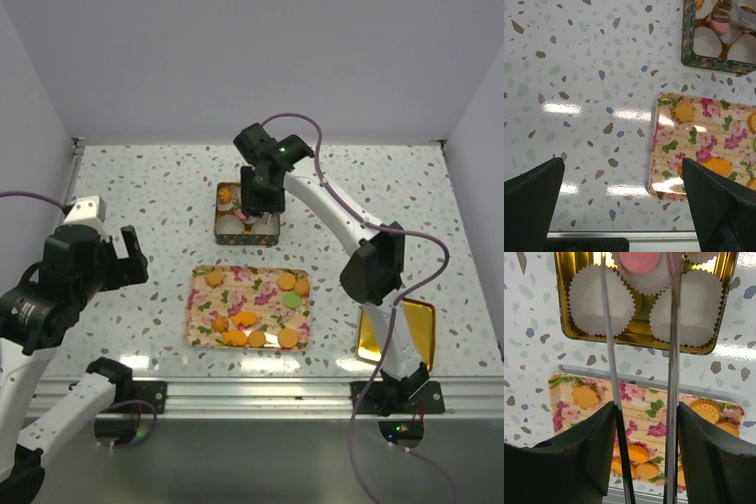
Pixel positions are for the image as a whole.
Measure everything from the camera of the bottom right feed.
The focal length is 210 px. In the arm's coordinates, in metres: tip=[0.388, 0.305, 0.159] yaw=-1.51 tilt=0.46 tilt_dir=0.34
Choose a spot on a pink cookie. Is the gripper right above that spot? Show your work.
Pink cookie: at (639, 260)
Spot straight below the gripper: (662, 349)
Gap right in the picture ≈ -0.025 m
Gap up in the picture ≈ 0.103 m
Picture right, in the arm's axes = (cos(yaw), sin(yaw)) = (cos(-1.51), sin(-1.51)) = (0.061, -0.998)
Picture up, in the arm's axes = (-sin(yaw), cos(yaw)) = (0.998, 0.061)
Move = gap right · picture right + gap up · picture up = -0.025 · (0.061, -0.998) + 0.103 · (0.998, 0.061) = (0.101, 0.031) m
Goal = tip + move = (0.388, 0.305) + (0.101, 0.031) = (0.489, 0.336) m
Length of the move = √(0.101² + 0.031²) = 0.106 m
Lined up (within 0.02 m)? 0.106 ≥ 0.02, so no
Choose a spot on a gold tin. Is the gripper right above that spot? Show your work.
Gold tin: at (633, 340)
Spot straight below the gripper: (662, 349)
Gap right in the picture ≈ -0.029 m
Gap up in the picture ≈ 0.023 m
Picture right, in the arm's axes = (cos(yaw), sin(yaw)) = (cos(-1.51), sin(-1.51)) = (0.061, -0.998)
Picture up, in the arm's axes = (-sin(yaw), cos(yaw)) = (0.998, 0.061)
Move = gap right · picture right + gap up · picture up = -0.029 · (0.061, -0.998) + 0.023 · (0.998, 0.061) = (0.021, 0.030) m
Goal = tip + move = (0.388, 0.305) + (0.021, 0.030) = (0.409, 0.335) m
Length of the move = √(0.021² + 0.030²) = 0.037 m
Lined up (within 0.02 m)? 0.037 ≥ 0.02, so no
